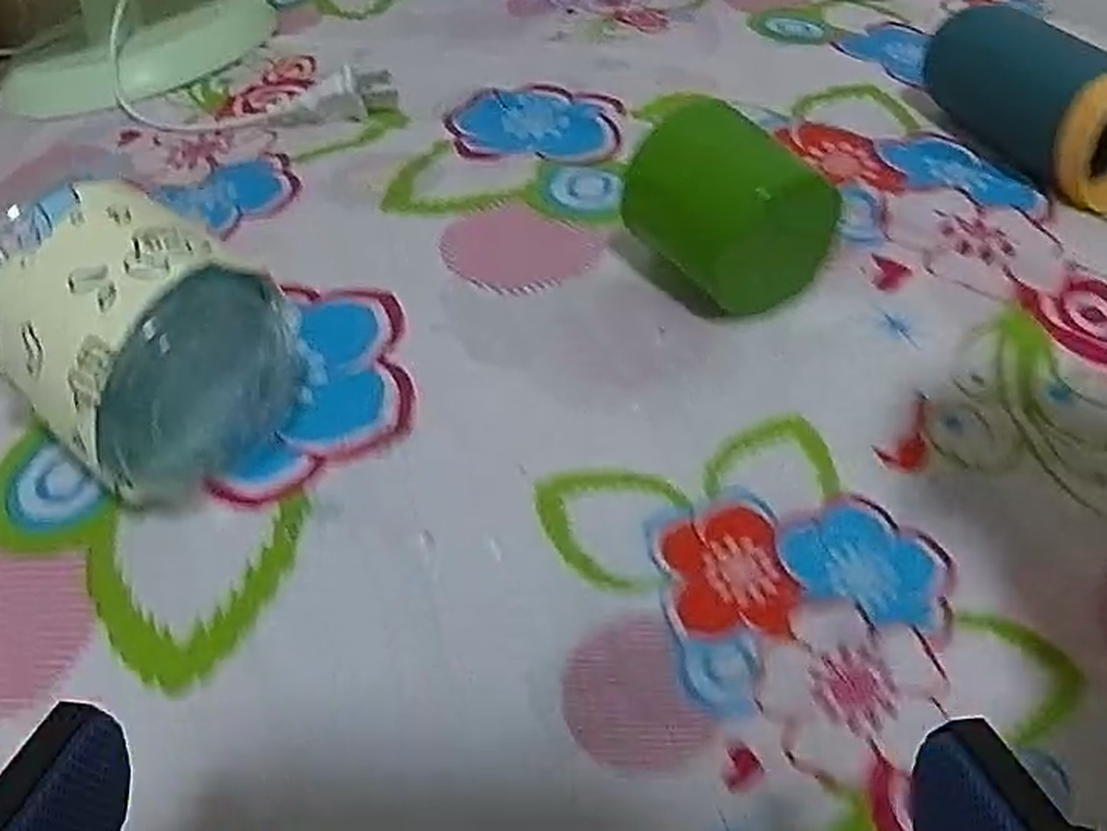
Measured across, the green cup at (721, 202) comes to 64 millimetres.
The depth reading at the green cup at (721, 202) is 248 millimetres.
